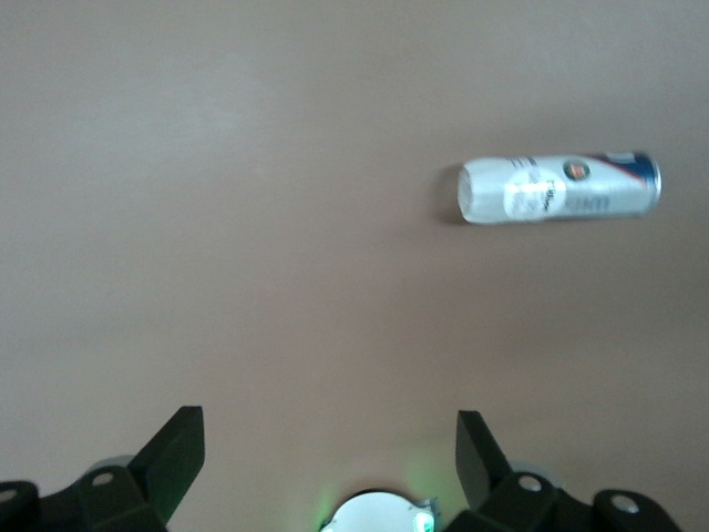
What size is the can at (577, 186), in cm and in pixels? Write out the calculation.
Actual size ≈ 22.3 cm
Endpoints: (458, 192), (660, 183)
Apparent size = √((660 - 458)² + (192 - 183)²) = 202 px
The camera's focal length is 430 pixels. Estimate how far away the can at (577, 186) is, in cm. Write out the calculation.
Distance from the camera = focal length × actual size / apparent size = 430 × 22.3 / 202 = 47.5 cm
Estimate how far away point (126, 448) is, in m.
0.66
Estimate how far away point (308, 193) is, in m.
0.54
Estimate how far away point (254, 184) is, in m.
0.54
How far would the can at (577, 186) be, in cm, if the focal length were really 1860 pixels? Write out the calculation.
Distance from the camera = focal length × actual size / apparent size = 1860 × 22.3 / 202 = 205.3 cm
